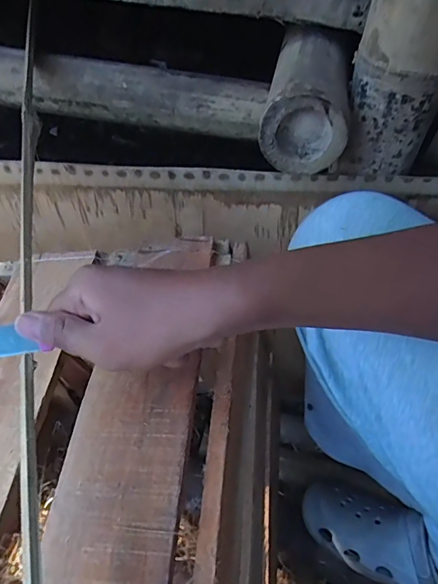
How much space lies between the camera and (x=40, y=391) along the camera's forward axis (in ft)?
1.194

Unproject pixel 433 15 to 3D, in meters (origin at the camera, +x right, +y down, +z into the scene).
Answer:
(0.161, -0.207, 0.341)

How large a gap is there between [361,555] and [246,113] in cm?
54.2

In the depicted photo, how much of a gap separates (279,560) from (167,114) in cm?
57.1

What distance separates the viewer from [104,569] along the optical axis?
26.5 cm

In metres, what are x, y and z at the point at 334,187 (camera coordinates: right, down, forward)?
(0.120, -0.108, 0.465)

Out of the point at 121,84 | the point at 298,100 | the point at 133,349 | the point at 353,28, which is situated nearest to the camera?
the point at 133,349

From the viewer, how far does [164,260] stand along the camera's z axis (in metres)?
0.430

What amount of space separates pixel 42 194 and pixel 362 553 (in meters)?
0.573

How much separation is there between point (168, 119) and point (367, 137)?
238mm

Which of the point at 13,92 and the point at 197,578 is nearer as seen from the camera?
the point at 197,578

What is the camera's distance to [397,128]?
41.4 centimetres

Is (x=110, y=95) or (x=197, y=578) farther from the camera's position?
(x=110, y=95)

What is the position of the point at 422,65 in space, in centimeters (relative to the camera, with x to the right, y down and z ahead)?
(16.5, -18.3, 36.5)

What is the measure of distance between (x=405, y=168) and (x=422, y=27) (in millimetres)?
138

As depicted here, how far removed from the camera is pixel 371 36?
0.378 meters

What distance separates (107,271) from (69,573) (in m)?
0.186

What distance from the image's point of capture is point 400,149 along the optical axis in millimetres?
432

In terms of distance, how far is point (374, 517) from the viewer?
54.1 cm

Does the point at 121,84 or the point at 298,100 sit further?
the point at 121,84

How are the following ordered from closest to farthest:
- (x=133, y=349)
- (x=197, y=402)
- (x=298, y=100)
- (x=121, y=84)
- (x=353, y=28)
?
(x=133, y=349) < (x=197, y=402) < (x=298, y=100) < (x=353, y=28) < (x=121, y=84)

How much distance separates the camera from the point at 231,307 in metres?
0.261

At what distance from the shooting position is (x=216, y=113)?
527 mm
